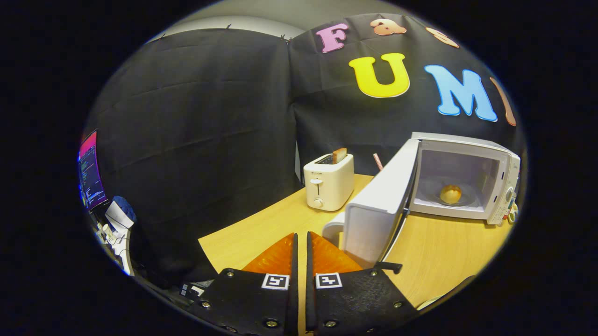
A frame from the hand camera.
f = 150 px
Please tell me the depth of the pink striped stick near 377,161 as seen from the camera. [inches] The pink striped stick near 377,161 sits about 20.0 in away.
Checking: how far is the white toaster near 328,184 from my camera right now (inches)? The white toaster near 328,184 sits about 17.3 in away.
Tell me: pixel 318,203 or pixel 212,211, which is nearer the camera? Looks like pixel 318,203.
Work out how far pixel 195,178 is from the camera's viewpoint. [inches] 23.8 in or so.
